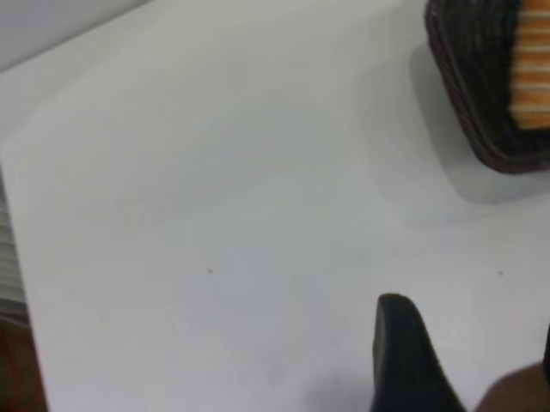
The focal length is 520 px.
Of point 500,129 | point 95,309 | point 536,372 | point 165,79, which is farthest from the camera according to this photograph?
point 165,79

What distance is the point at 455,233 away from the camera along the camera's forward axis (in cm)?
53.2

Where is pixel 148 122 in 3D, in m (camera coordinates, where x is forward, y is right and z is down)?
(0.633, -0.159, -0.108)

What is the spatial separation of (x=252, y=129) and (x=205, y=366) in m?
0.266

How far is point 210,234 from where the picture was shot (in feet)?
1.906

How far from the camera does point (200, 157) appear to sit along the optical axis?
608 mm

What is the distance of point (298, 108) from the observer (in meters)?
0.601

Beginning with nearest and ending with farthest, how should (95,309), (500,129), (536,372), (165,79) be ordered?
(536,372), (500,129), (95,309), (165,79)

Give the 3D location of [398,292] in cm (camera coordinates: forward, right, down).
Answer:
(52.7, 11.7, 8.0)

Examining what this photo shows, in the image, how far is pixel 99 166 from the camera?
2.065ft

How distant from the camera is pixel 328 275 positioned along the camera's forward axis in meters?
0.544

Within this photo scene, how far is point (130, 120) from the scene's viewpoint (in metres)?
0.638

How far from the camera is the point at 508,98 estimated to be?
0.547 meters

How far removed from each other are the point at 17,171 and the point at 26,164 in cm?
1.3

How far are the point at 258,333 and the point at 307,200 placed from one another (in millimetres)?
150

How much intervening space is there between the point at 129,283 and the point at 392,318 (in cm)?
51.3

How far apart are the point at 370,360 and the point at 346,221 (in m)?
0.142

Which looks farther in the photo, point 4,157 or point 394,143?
point 4,157

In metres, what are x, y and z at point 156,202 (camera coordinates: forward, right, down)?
(0.603, -0.142, -0.011)

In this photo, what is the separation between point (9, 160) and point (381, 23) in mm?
478

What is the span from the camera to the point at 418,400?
0.084 m

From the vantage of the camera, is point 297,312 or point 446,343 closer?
point 446,343

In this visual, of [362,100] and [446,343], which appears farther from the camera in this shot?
[362,100]
